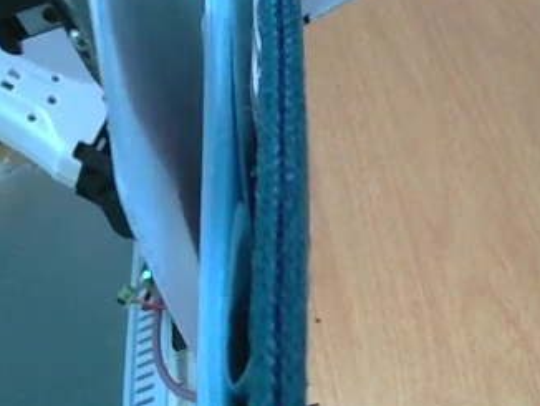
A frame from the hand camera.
Q1. Depth to the surface at x=320, y=254, please.
(A) 22 cm
(B) 49 cm
A1. B

Q2. Farther one, the surface at x=43, y=317 or the surface at x=396, y=275?
(A) the surface at x=396, y=275
(B) the surface at x=43, y=317
A2. B

Q3. The surface at x=529, y=332 is how far from the camera?
(A) 74 cm
(B) 38 cm
A3. B

Q4. Taking depth into account, what's the distance between the surface at x=363, y=154 and the surface at x=396, y=275?
(A) 6 cm
(B) 12 cm
A4. B

Q5. Camera distance of the surface at x=338, y=396?
(A) 63 cm
(B) 42 cm
A5. B

